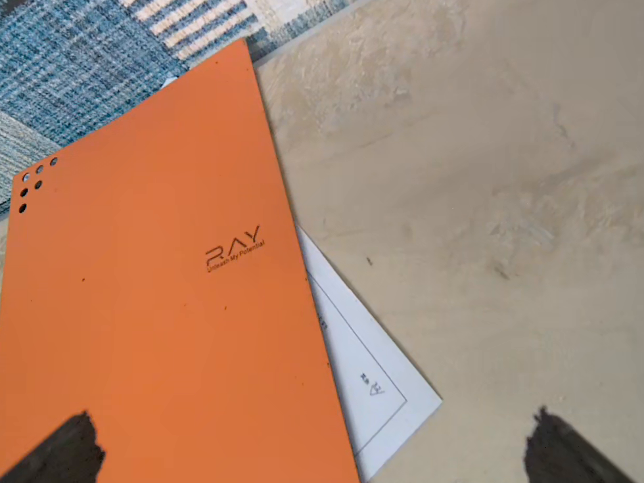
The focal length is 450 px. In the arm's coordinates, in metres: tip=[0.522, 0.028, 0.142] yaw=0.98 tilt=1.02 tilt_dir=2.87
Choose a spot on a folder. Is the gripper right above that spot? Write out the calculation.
Folder: pixel (157, 326)
Going straight down, the gripper lands at: (438, 440)
Error right in the image ≈ -0.167 m
Error up in the image ≈ 0.061 m
Image right, in the arm's axes = (cos(yaw), sin(yaw)) = (cos(0.98), sin(0.98)) = (0.557, 0.830)
Image up, in the arm's axes = (-sin(yaw), cos(yaw)) = (-0.830, 0.557)
Move = error right × image right + error up × image up = -0.167 × (0.557, 0.830) + 0.061 × (-0.830, 0.557) = (-0.144, -0.105) m
Target = tip + move = (0.522, 0.028) + (-0.144, -0.105) = (0.378, -0.077) m
Distance to move = √((-0.144)² + (-0.105)²) = 0.178 m
Lined up (within 0.02 m)? 0.178 ≥ 0.02, so no
